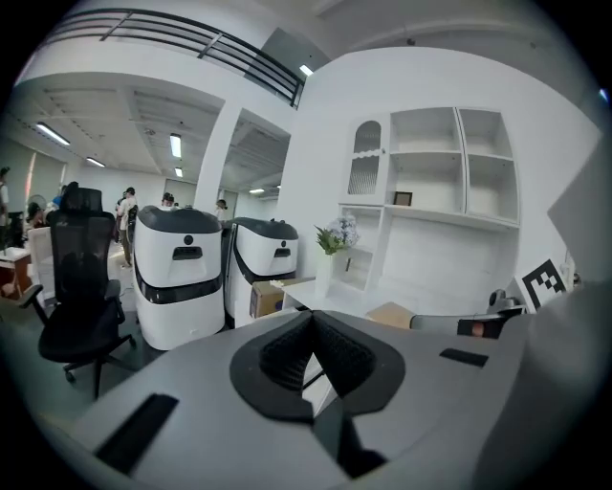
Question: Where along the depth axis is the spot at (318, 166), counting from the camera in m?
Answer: 1.387 meters

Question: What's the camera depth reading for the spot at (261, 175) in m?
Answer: 4.156 meters

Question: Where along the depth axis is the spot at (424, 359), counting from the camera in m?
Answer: 0.043 meters

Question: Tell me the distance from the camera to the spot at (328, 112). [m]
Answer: 1.314 meters

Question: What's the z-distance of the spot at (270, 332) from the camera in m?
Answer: 0.076 meters

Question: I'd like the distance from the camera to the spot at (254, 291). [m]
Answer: 0.816 meters

